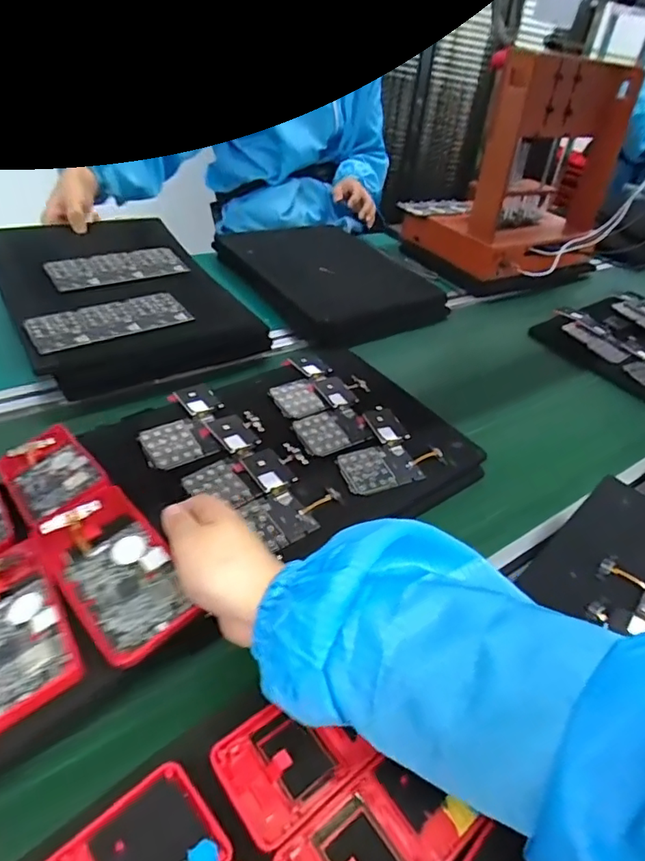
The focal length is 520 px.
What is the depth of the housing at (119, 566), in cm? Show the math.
Endpoints: (72, 507), (160, 646)
Physical size ~ 10.9 cm
Size in pixels = sqrt((160 - 72)**2 + (646 - 507)**2) = 165 px
Distance = focal length * physical size / size in pixels = 520 * 10.9 / 165 = 34.4 cm
